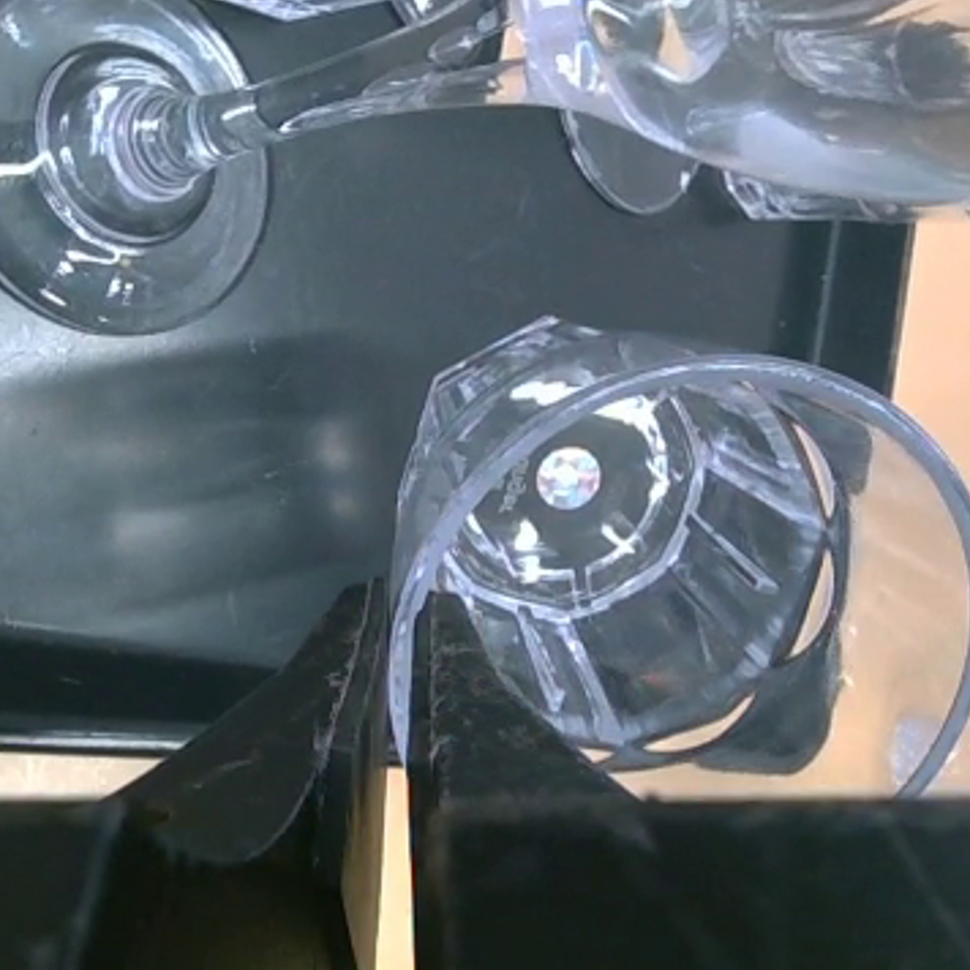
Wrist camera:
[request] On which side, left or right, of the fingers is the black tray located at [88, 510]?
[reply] Left.
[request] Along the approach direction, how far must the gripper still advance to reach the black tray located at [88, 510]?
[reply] ~0.035 m.
